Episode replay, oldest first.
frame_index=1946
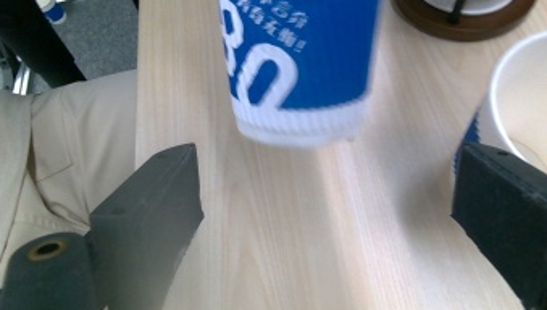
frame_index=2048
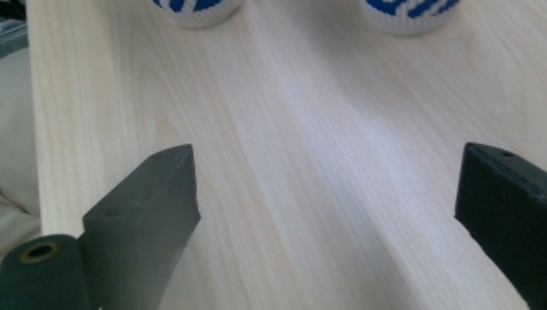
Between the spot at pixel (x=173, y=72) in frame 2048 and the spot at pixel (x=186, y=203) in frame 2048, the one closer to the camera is the spot at pixel (x=186, y=203) in frame 2048.
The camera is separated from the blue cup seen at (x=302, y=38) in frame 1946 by 115 mm.
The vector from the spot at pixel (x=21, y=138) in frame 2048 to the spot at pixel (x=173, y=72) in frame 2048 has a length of 197 mm.
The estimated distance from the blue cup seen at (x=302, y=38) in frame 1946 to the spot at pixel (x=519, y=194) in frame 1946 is 78 mm.
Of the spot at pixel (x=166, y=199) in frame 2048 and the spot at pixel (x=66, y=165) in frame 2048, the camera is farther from the spot at pixel (x=66, y=165) in frame 2048.
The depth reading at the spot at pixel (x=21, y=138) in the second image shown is 320 mm.
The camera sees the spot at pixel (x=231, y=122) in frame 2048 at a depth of 190 mm.
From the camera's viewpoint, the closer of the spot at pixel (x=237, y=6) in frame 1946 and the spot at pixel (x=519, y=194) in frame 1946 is the spot at pixel (x=519, y=194) in frame 1946.
